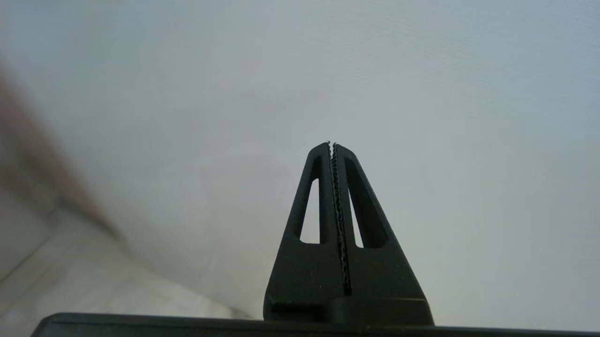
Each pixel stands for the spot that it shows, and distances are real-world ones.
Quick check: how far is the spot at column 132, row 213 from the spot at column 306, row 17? About 51.6 cm.
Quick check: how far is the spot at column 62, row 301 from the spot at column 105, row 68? About 82.5 cm.
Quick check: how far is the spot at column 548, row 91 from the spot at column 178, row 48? About 26.1 cm.
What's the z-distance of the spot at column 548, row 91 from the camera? Maybe 19.3 cm.
